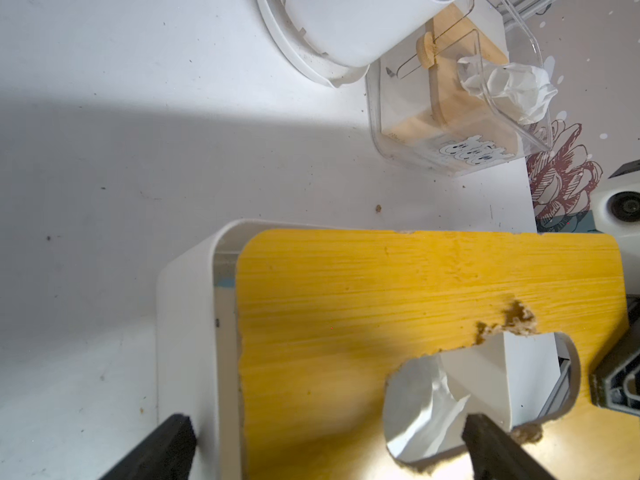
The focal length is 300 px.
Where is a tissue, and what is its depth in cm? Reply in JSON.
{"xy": [519, 87], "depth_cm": 22.4}
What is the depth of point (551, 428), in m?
0.124
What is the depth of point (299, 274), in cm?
8.6
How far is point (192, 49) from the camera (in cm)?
18.7
